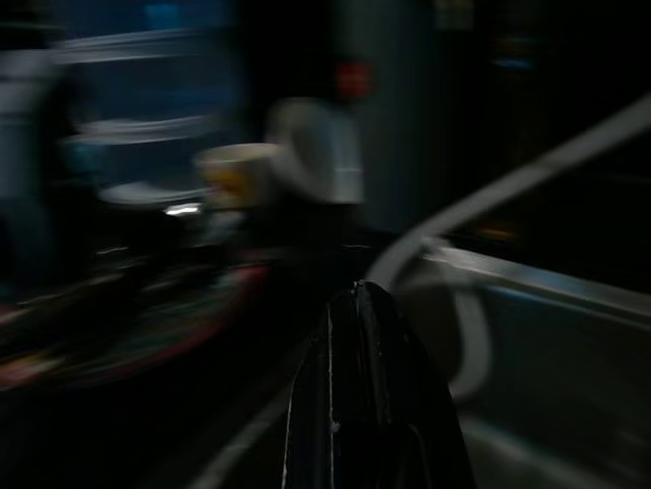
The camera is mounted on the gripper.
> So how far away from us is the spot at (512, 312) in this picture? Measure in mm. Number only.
381
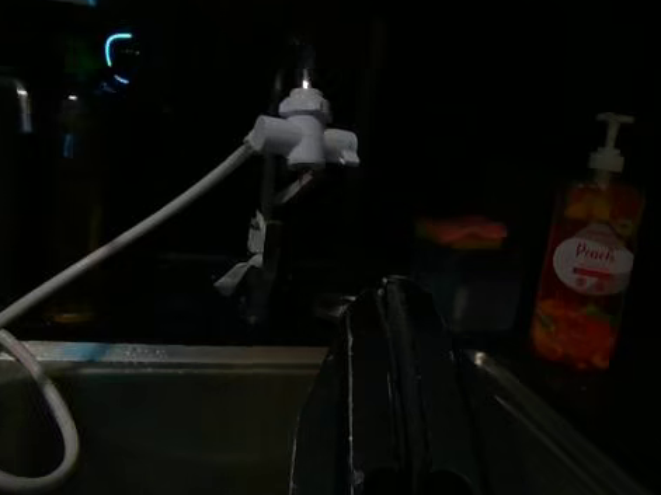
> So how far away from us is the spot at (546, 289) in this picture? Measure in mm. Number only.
601
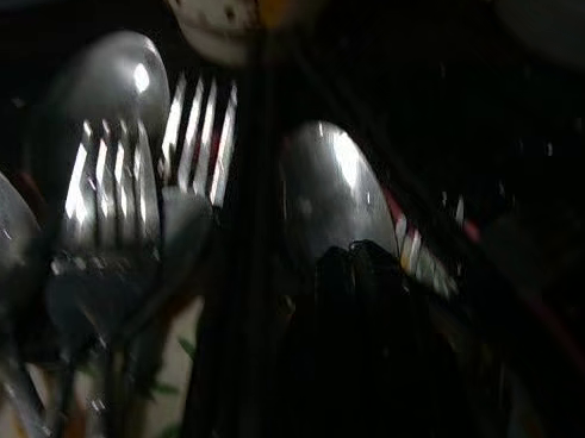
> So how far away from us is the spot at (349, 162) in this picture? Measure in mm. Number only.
148
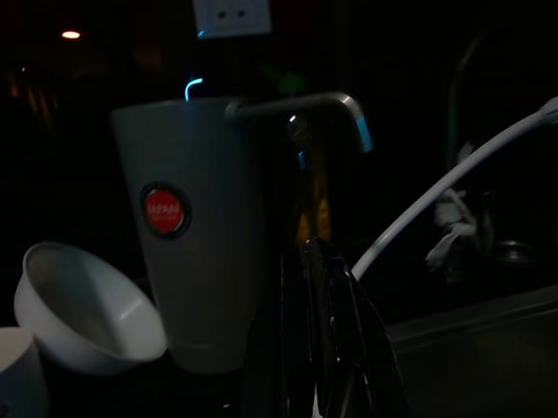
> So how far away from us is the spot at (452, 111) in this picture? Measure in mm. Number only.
398
